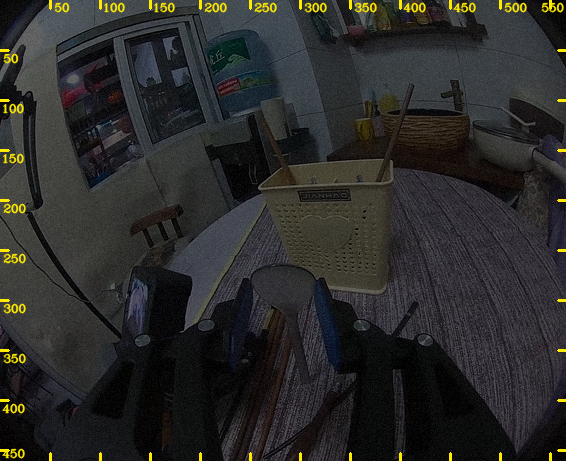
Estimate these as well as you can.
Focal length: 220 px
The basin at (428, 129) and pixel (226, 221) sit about 695 mm from each other.
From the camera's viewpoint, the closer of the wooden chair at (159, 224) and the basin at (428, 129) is the basin.
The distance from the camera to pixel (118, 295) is 738 mm.
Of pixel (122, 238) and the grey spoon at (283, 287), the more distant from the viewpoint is pixel (122, 238).
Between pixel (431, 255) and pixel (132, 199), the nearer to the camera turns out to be pixel (431, 255).
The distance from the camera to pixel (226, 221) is 556 mm.
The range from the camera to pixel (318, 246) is 250 mm.
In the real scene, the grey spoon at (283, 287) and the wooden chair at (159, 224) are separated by 848 mm, point to point.
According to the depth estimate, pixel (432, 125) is 526 mm from the camera.
